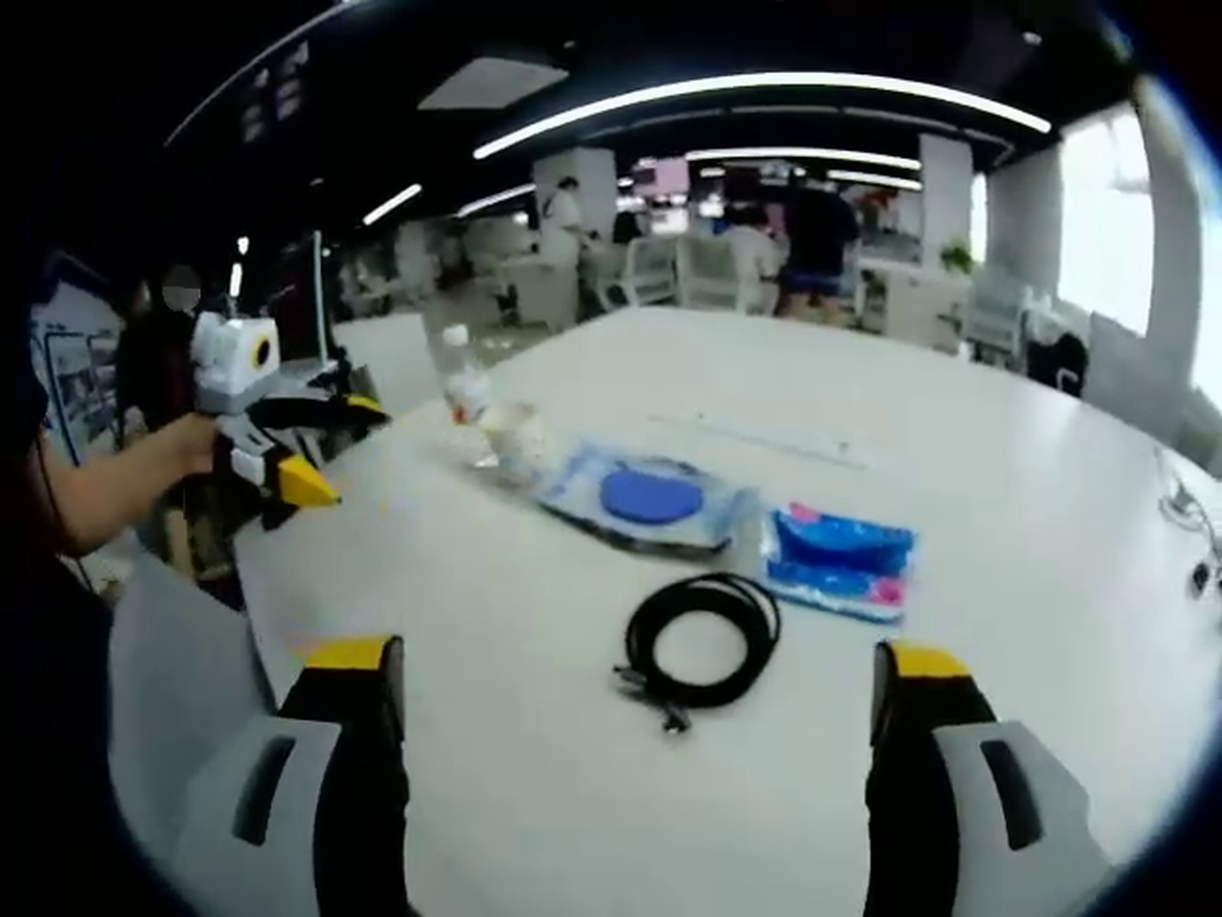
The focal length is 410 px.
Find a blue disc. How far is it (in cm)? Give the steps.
Position in the image: (642, 497)
Edges: (600, 489), (699, 509)
Size in pixels = √((699 - 600)² + (509 - 489)²) = 101 px
True size ≈ 10.3 cm
Distance from the camera = focal length · true size / size in pixels = 410 · 10.3 / 101 = 41.8 cm
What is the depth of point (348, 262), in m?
3.899
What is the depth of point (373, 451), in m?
0.575
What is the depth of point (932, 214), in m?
3.118
